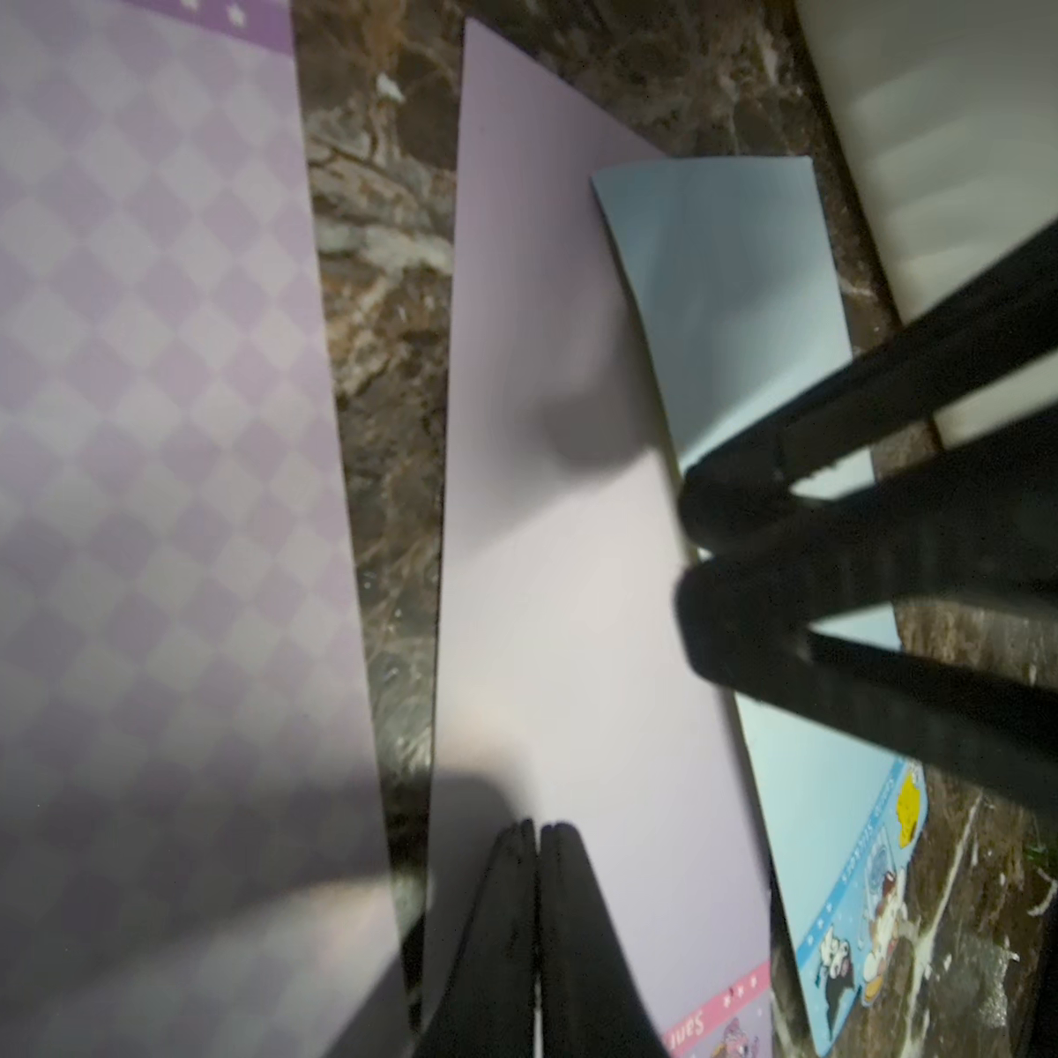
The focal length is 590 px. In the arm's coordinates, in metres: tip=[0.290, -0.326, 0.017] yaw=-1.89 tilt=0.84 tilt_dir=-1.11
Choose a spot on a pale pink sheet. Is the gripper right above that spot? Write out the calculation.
Pale pink sheet: at (540, 597)
Where the gripper would land: (515, 841)
Error right in the picture: about 0.005 m
Error up in the picture: about 0.037 m
Picture right, in the arm's axes = (cos(yaw), sin(yaw)) = (cos(-1.89), sin(-1.89)) = (-0.314, -0.949)
Picture up, in the arm's axes = (-sin(yaw), cos(yaw)) = (0.949, -0.314)
Move = error right * picture right + error up * picture up = 0.005 * (-0.314, -0.949) + 0.037 * (0.949, -0.314) = (0.034, -0.016) m
Goal = tip + move = (0.290, -0.326) + (0.034, -0.016) = (0.324, -0.342) m
Length of the move = sqrt(0.034^2 + (-0.016)^2) = 0.038 m
Lined up (within 0.02 m)? 0.038 >= 0.02, so no
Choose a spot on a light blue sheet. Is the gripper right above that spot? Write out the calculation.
Light blue sheet: at (720, 293)
Where the gripper would land: (515, 841)
Error right in the picture: about 0.059 m
Error up in the picture: about 0.103 m
Picture right, in the arm's axes = (cos(yaw), sin(yaw)) = (cos(-1.89), sin(-1.89)) = (-0.314, -0.949)
Picture up, in the arm's axes = (-sin(yaw), cos(yaw)) = (0.949, -0.314)
Move = error right * picture right + error up * picture up = 0.059 * (-0.314, -0.949) + 0.103 * (0.949, -0.314) = (0.079, -0.088) m
Goal = tip + move = (0.290, -0.326) + (0.079, -0.088) = (0.369, -0.414) m
Length of the move = sqrt(0.079^2 + (-0.088)^2) = 0.118 m
Lined up (within 0.02 m)? 0.118 >= 0.02, so no
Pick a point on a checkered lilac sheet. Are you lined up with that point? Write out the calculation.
Checkered lilac sheet: at (15, 412)
Where the gripper would land: (515, 841)
Error right in the picture: about -0.065 m
Error up in the picture: about 0.057 m
Picture right, in the arm's axes = (cos(yaw), sin(yaw)) = (cos(-1.89), sin(-1.89)) = (-0.314, -0.949)
Picture up, in the arm's axes = (-sin(yaw), cos(yaw)) = (0.949, -0.314)
Move = error right * picture right + error up * picture up = -0.065 * (-0.314, -0.949) + 0.057 * (0.949, -0.314) = (0.075, 0.044) m
Goal = tip + move = (0.290, -0.326) + (0.075, 0.044) = (0.365, -0.282) m
Length of the move = sqrt(0.075^2 + 0.044^2) = 0.087 m
Lined up (within 0.02 m)? 0.087 >= 0.02, so no
